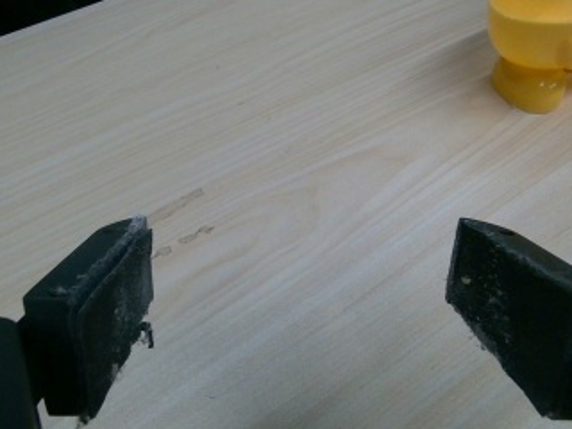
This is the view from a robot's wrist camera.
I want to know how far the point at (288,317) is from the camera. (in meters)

0.17

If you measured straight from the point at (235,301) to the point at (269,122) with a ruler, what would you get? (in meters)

0.12

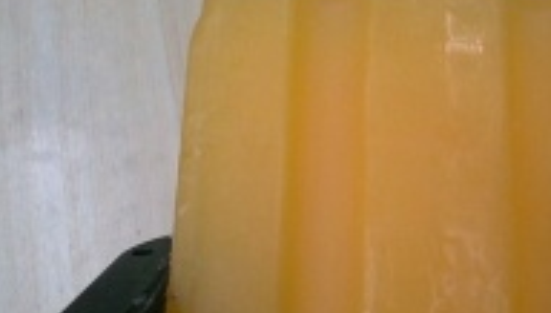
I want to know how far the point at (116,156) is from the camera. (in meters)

0.22

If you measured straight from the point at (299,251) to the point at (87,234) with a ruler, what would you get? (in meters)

0.15

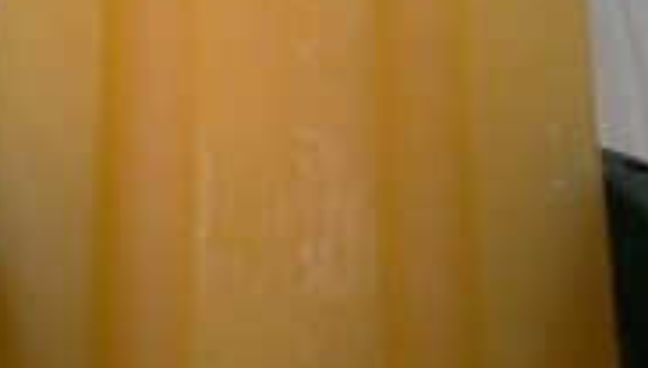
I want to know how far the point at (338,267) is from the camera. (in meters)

0.08

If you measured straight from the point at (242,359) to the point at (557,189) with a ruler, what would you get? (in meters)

0.04

